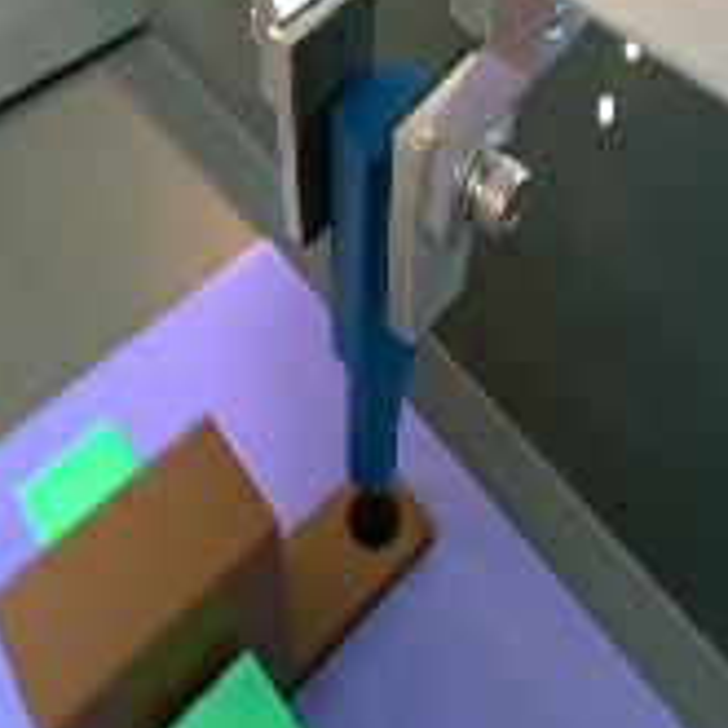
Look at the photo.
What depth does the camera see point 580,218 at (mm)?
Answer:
282 millimetres from the camera.
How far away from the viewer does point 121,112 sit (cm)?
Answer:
Somewhere near 43.6 centimetres.
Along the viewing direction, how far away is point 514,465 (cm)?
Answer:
It's roughly 32.1 centimetres from the lens.
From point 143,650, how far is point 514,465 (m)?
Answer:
They're about 0.215 metres apart.
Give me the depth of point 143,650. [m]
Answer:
Depth: 0.140 metres.
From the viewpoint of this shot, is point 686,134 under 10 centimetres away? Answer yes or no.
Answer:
No.
